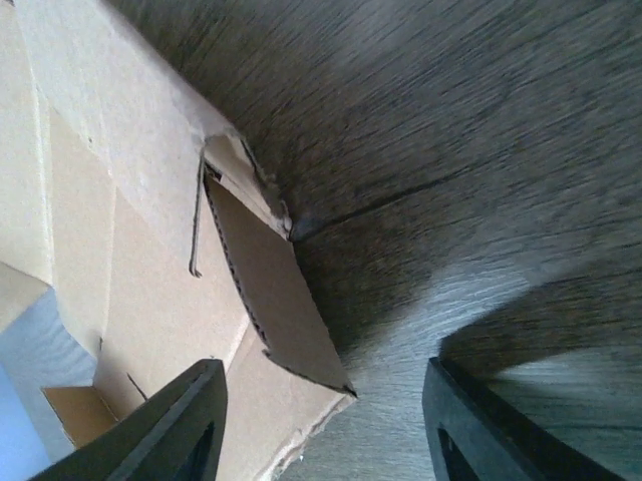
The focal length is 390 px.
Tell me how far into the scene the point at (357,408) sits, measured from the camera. 12.0 cm.
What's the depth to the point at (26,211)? 22.5 cm.
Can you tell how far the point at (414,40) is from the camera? 7.4 cm.
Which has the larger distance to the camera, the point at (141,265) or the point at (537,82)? The point at (141,265).
